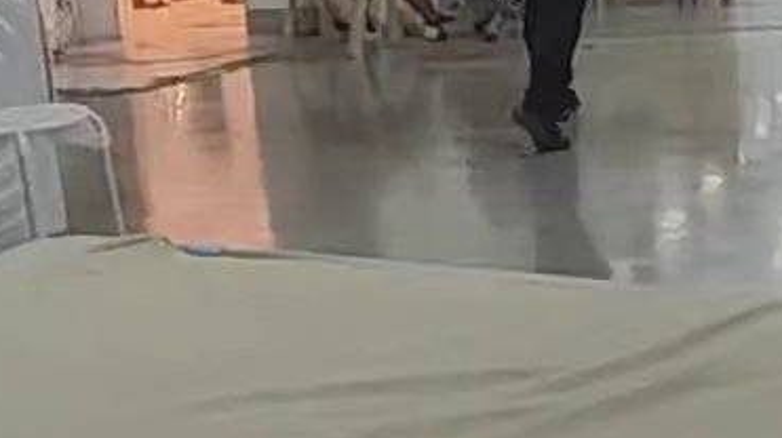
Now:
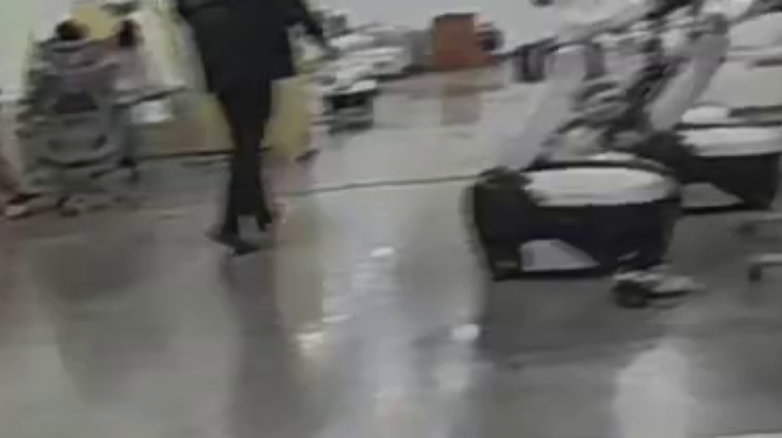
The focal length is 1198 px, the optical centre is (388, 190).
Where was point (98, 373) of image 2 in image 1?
[505, 201]
